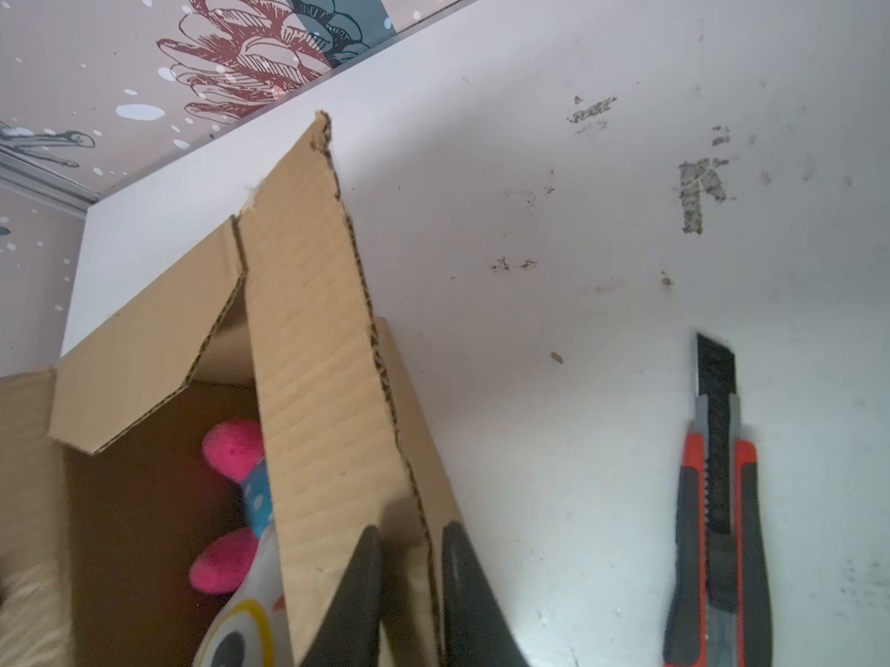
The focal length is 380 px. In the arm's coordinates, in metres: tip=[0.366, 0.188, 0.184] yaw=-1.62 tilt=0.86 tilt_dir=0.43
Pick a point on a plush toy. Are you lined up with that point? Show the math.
Plush toy: at (233, 456)
Spot straight below the gripper: (409, 541)
Offset right in the image ≈ -0.169 m
Offset up in the image ≈ 0.013 m
Image right, in the arm's axes = (cos(yaw), sin(yaw)) = (cos(-1.62), sin(-1.62)) = (-0.049, -0.999)
Image up, in the arm's axes = (-sin(yaw), cos(yaw)) = (0.999, -0.049)
Move = offset right × image right + offset up × image up = -0.169 × (-0.049, -0.999) + 0.013 × (0.999, -0.049) = (0.021, 0.168) m
New position = tip + move = (0.366, 0.188) + (0.021, 0.168) = (0.387, 0.356) m
Length of the move = √(0.021² + 0.168²) = 0.169 m
Lined up (within 0.02 m)? 0.169 ≥ 0.02, so no
